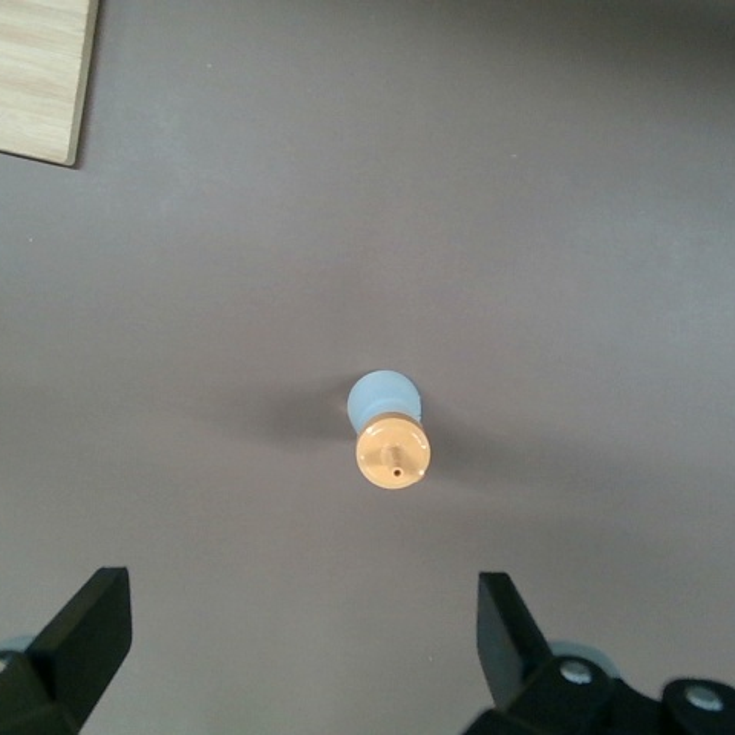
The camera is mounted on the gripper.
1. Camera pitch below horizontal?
Roughly 81°
